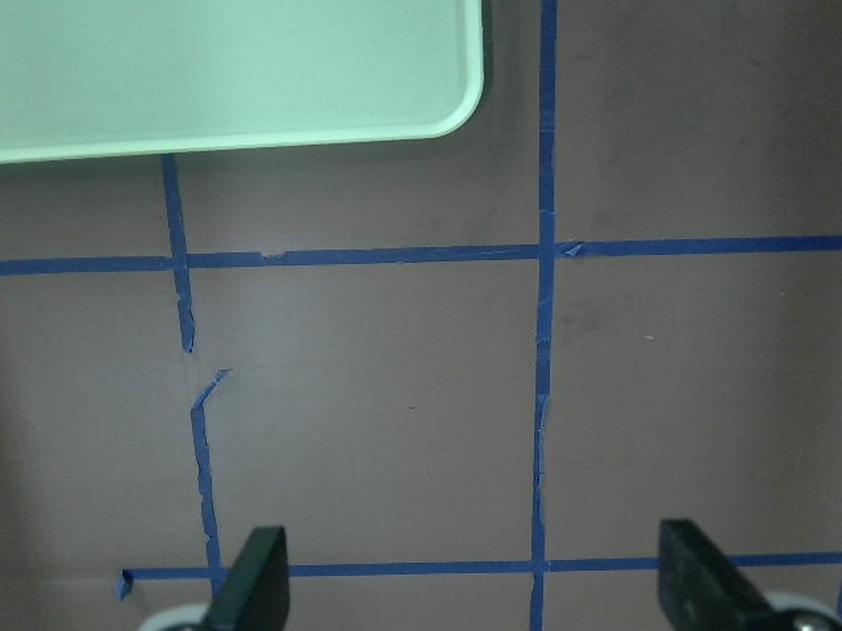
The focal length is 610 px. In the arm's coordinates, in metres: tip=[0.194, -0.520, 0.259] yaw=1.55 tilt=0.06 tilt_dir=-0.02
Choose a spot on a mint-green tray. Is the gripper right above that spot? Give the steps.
Mint-green tray: pixel (107, 78)
Going straight down, the gripper lands at: (443, 336)
Error right in the image ≈ -0.206 m
Error up in the image ≈ 0.173 m
Image right, in the arm's axes = (cos(yaw), sin(yaw)) = (cos(1.55), sin(1.55)) = (0.021, 1.000)
Image up, in the arm's axes = (-sin(yaw), cos(yaw)) = (-1.000, 0.021)
Move = error right × image right + error up × image up = -0.206 × (0.021, 1.000) + 0.173 × (-1.000, 0.021) = (-0.177, -0.202) m
New position = tip + move = (0.194, -0.520) + (-0.177, -0.202) = (0.017, -0.722) m
Distance to move = √((-0.177)² + (-0.202)²) = 0.269 m
Lined up (within 0.02 m)? 0.269 ≥ 0.02, so no
